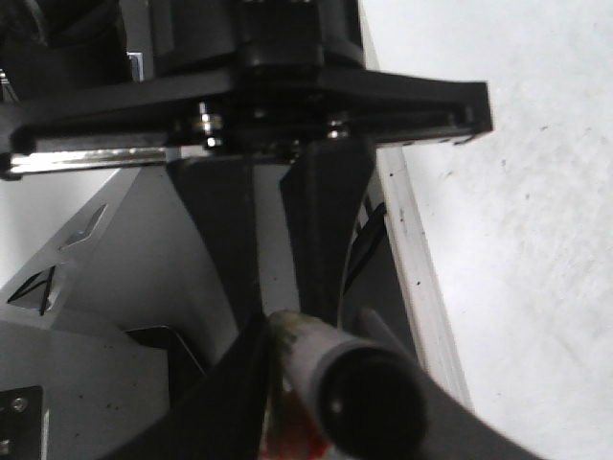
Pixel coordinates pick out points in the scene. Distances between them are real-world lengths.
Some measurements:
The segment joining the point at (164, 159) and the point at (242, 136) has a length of 3cm.
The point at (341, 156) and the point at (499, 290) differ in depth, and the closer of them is the point at (341, 156).
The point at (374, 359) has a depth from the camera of 7cm.
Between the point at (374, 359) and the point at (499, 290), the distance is 21cm.
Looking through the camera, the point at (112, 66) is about 27cm away.
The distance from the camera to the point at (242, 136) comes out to 13cm.
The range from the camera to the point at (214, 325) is 107cm.
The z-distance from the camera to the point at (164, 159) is 15cm.
